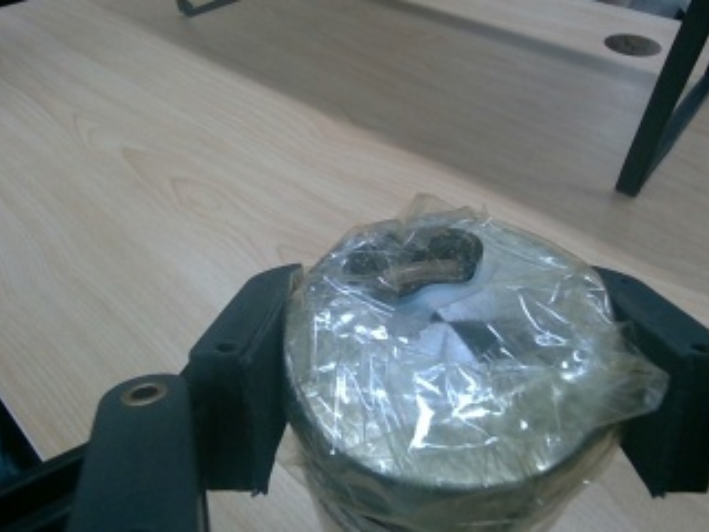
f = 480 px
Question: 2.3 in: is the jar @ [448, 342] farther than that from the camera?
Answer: Yes

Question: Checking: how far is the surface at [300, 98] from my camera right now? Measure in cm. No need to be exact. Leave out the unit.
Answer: 45

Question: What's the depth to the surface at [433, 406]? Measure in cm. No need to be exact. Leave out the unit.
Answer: 7

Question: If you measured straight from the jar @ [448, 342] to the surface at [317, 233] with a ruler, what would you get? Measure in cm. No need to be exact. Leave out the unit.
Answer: 25

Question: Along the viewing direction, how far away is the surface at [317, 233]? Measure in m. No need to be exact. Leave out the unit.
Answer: 0.33

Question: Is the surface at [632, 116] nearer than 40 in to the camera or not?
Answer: Yes

